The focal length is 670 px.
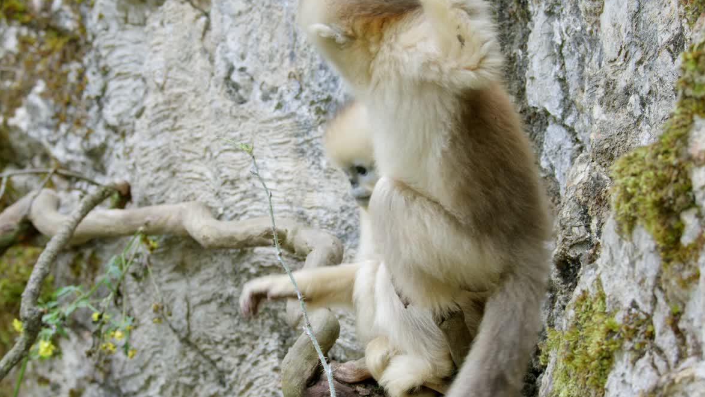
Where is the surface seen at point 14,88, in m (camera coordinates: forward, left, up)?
(5.58, 2.79, 0.91)

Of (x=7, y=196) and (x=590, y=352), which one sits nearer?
(x=590, y=352)

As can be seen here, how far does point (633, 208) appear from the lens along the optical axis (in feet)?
6.08

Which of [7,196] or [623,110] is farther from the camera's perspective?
[7,196]

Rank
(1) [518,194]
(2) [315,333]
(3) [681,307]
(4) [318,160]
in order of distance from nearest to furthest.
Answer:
(3) [681,307], (1) [518,194], (2) [315,333], (4) [318,160]

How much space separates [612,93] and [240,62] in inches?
104

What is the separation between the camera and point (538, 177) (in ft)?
8.98

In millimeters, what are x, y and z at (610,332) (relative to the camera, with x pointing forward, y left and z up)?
(1952, -750, -388)

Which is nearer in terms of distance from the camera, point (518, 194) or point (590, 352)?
point (590, 352)

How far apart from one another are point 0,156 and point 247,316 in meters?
3.67

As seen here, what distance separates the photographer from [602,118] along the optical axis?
2927 millimetres

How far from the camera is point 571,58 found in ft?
10.8

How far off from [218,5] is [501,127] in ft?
9.55

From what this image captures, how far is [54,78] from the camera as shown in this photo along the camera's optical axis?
17.9ft

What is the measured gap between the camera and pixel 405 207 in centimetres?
253

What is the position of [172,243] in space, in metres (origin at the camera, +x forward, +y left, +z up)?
(4.89, 1.31, -0.33)

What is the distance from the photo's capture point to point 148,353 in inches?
195

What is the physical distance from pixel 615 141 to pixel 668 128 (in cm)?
103

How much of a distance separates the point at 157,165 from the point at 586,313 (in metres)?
3.62

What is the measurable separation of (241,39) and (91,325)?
2467 millimetres

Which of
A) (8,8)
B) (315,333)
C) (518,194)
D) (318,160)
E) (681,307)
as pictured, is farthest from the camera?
(8,8)

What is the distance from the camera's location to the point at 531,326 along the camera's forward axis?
2515 mm

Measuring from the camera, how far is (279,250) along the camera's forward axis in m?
2.66
